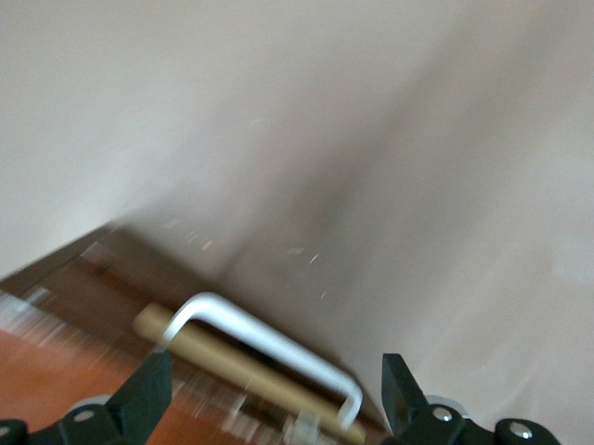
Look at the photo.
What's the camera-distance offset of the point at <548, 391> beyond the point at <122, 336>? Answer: 34.2 centimetres
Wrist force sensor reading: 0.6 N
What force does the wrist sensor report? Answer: The wrist sensor reports a force of 0.6 N.
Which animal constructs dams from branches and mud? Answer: The beaver.
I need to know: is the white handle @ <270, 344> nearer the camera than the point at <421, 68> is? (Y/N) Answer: Y
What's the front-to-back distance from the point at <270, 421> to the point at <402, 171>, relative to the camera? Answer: 20.8 centimetres
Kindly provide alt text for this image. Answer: A robot gripper near a silver handle, blurred by motion.
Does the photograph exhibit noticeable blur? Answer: Yes, it does.
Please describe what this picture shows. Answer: The picture is a blurred, tilted view of a silver, bar-shaped handle beside a tan strip on a brown and orange-brown surface, with a pale, smooth surface above and two dark gripper fingers at the lower edge.
